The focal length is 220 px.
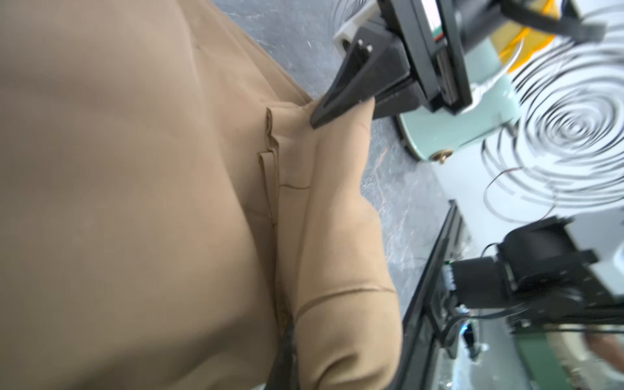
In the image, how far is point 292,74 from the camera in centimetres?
21.6

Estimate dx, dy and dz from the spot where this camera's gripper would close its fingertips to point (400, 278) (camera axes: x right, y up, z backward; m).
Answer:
(0.100, -0.036, -0.146)

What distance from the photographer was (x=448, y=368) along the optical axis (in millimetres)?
246

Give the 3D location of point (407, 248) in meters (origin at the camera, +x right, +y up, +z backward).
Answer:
(0.123, -0.063, -0.276)

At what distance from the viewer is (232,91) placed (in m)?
0.148

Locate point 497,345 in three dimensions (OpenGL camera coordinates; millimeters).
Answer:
(343, -257, -398)

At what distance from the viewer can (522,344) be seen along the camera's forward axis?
47.5 cm

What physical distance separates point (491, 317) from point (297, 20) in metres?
0.421

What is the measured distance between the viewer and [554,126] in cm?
42.6

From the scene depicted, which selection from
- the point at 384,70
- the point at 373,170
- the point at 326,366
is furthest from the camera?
the point at 373,170

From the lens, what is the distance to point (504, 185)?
0.490 metres

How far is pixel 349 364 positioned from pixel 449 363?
0.268 m

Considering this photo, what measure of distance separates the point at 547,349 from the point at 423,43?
0.670m

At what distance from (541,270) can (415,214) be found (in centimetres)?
14.1

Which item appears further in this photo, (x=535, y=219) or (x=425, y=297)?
(x=535, y=219)

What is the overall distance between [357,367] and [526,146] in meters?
0.598

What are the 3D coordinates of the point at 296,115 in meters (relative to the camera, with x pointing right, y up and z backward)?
(-0.011, 0.059, -0.172)

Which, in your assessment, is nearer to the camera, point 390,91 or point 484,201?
point 390,91

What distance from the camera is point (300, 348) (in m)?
0.072

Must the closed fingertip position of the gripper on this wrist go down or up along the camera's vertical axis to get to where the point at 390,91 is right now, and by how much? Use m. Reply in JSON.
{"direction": "up", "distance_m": 0.114}

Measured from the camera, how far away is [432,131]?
0.360 meters

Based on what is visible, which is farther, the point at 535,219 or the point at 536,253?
the point at 535,219

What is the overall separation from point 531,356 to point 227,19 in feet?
2.516

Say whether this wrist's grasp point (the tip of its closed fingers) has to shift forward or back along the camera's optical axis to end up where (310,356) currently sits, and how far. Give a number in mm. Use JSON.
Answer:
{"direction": "back", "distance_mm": 23}

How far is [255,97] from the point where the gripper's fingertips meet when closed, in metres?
0.140

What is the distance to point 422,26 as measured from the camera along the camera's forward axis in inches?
4.50

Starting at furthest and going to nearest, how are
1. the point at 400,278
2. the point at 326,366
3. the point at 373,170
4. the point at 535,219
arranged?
1. the point at 535,219
2. the point at 373,170
3. the point at 400,278
4. the point at 326,366
